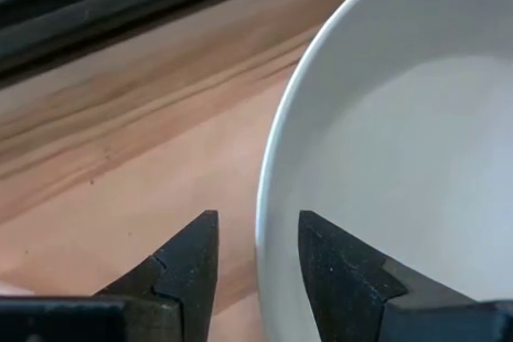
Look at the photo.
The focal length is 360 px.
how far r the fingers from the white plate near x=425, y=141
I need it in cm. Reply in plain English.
From the end effector fingertips to the white plate near x=425, y=141 it is 7.1 centimeters.

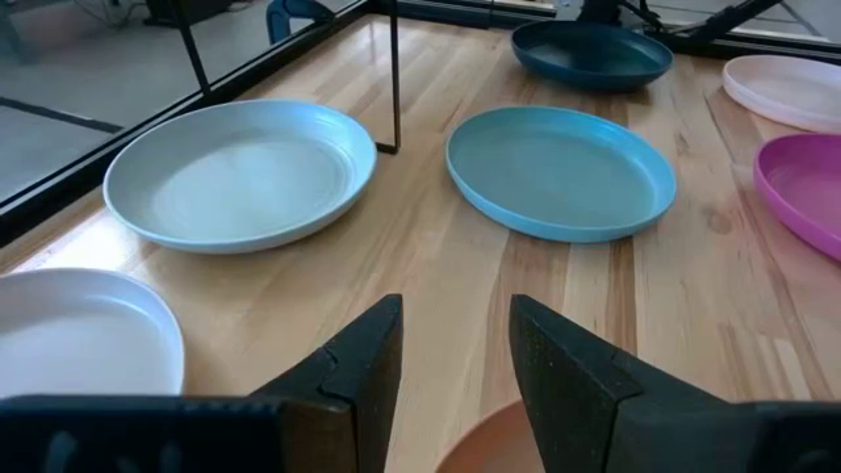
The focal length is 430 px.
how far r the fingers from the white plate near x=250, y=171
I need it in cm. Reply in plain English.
From the end effector fingertips to the white plate near x=250, y=171 it is 30.0 centimeters.

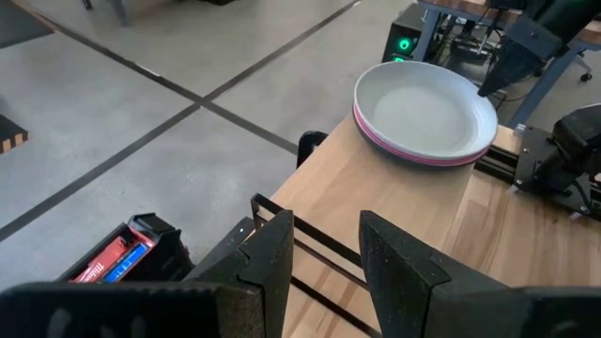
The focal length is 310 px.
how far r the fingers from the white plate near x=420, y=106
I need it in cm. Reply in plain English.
From the end effector fingertips to the white plate near x=420, y=106 it is 40.5 centimeters.

